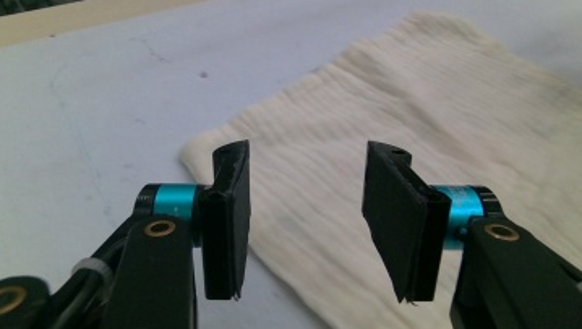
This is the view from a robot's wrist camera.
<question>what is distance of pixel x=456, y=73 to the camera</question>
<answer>Roughly 29.1 cm from the viewpoint.</answer>
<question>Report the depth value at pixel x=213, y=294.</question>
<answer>Estimated at 7.7 cm.</answer>
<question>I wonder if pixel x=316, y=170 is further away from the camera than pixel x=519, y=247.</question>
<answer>yes</answer>
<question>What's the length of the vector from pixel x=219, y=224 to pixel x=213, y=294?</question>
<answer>I'd say 1.6 cm.</answer>
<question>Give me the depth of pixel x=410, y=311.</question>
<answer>Its depth is about 16.8 cm.</answer>
